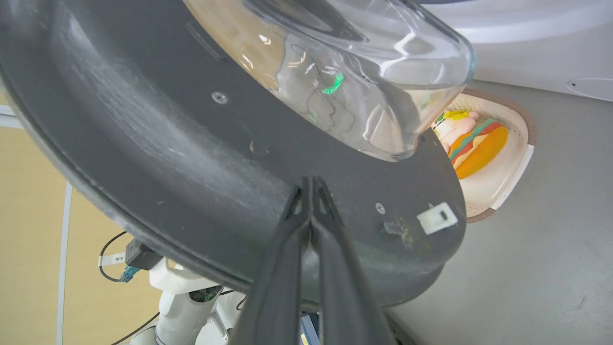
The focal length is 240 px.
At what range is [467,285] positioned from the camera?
0.523 meters

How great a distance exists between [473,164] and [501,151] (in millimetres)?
62

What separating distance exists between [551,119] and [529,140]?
0.156 meters

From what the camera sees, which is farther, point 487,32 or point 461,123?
point 461,123

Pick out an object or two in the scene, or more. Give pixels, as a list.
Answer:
- washing machine door [167,143]

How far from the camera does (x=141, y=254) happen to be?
265 millimetres

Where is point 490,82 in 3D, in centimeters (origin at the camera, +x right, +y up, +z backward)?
(39.9, 18.7, -49.8)

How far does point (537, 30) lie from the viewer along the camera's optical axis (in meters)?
0.281

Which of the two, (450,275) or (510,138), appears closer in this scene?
(510,138)

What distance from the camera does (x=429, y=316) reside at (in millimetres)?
575

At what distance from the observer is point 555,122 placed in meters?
0.435

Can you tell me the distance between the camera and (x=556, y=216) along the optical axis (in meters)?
0.426

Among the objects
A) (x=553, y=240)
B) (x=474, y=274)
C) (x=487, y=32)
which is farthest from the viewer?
(x=474, y=274)

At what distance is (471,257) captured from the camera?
52.5cm

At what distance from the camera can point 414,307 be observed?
0.602 m

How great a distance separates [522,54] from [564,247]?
36.1cm

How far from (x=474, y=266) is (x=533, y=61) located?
42.2 cm

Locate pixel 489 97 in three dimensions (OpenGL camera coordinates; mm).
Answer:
(326, 127, -409)
